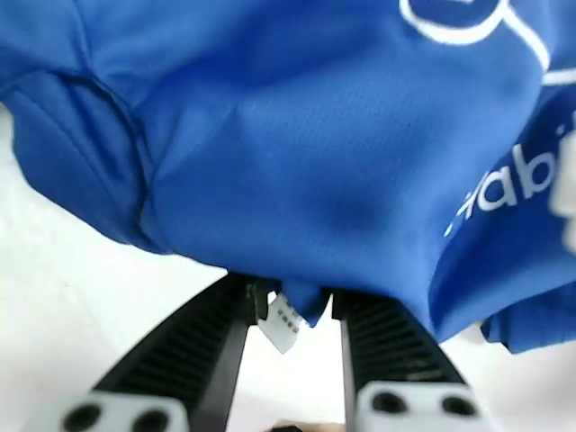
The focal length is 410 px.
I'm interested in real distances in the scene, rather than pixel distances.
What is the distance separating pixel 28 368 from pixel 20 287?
0.180 feet

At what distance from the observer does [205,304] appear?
0.109 metres

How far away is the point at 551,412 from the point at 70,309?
26.5cm

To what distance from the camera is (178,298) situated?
188 mm

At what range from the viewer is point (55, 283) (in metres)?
0.183

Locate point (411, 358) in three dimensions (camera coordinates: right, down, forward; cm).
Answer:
(2.8, 3.1, 8.8)

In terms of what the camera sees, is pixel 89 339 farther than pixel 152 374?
Yes

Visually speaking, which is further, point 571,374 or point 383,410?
point 571,374

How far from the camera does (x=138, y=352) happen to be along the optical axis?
0.297 ft

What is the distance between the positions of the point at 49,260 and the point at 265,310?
0.109m

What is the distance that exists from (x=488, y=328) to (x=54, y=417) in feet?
0.601

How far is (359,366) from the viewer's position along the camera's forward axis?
0.087 metres

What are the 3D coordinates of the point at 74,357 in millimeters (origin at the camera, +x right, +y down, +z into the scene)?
(-102, 73, 206)

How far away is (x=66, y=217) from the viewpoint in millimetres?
167

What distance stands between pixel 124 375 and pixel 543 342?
175 mm

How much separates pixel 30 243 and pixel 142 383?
0.401 feet

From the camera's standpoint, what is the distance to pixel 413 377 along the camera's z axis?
82 millimetres

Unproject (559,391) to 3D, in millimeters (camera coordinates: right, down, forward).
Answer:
(153, 98, 222)

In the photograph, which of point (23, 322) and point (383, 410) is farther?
point (23, 322)

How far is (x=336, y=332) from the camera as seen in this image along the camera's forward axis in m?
0.199

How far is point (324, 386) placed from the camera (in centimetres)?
21.6
